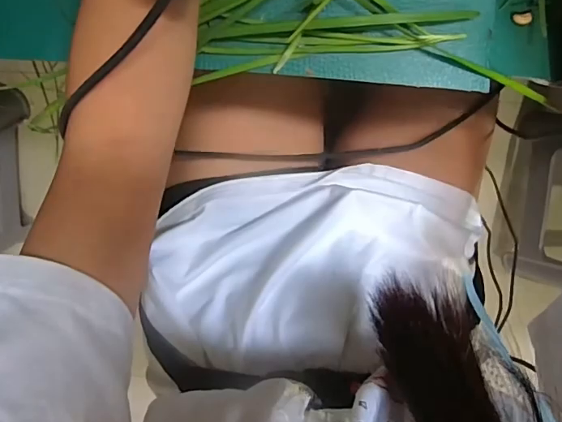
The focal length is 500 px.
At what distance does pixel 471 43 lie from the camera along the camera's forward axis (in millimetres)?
274

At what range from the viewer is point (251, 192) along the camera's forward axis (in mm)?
429

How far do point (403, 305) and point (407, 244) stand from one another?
141 mm

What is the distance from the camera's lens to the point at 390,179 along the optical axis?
0.449 metres

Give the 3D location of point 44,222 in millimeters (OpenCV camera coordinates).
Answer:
(-109, 9, 213)

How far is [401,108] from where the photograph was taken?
45.7cm

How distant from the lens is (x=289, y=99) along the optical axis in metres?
0.460

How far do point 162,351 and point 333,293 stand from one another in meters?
0.161

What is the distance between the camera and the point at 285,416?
222 millimetres

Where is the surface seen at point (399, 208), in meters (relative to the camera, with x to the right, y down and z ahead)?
(0.100, 0.000, 0.418)

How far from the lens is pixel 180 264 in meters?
0.415

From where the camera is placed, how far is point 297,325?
0.380 m

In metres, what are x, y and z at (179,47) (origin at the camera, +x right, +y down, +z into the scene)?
(-0.050, -0.079, 0.230)

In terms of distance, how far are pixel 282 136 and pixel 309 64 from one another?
197mm

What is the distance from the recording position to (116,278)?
212 mm
